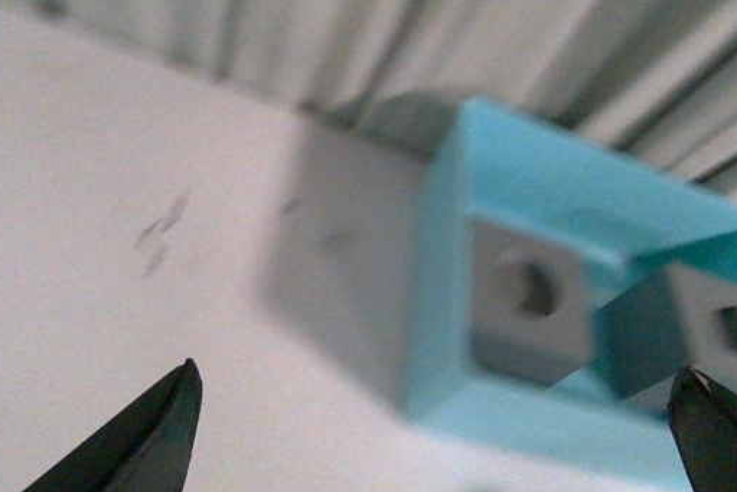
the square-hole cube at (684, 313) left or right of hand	right
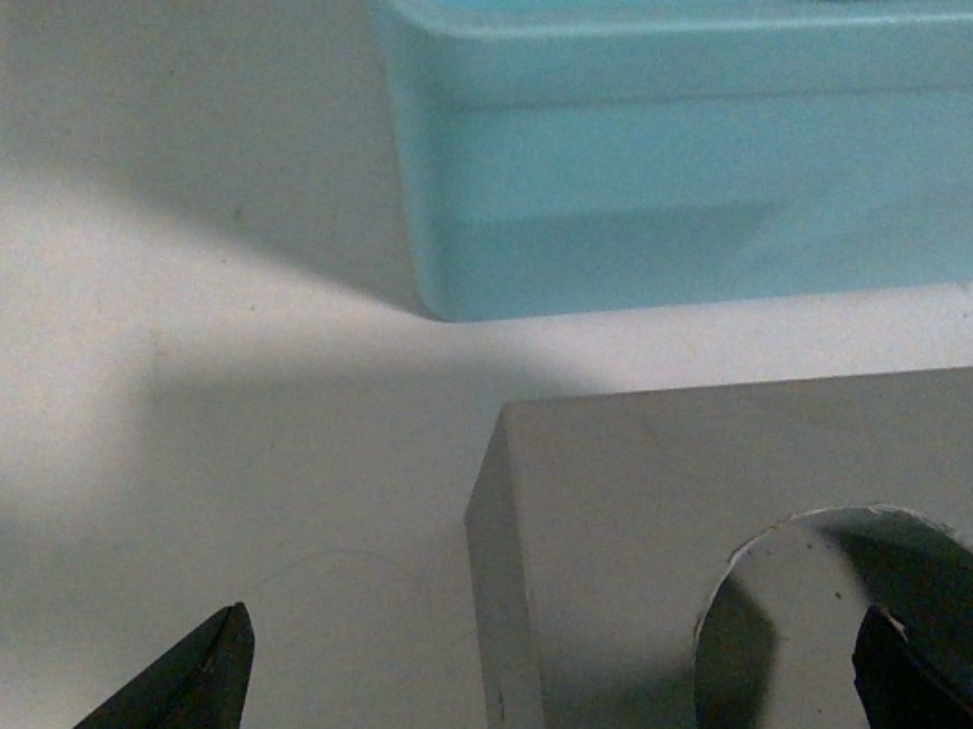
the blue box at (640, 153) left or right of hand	right
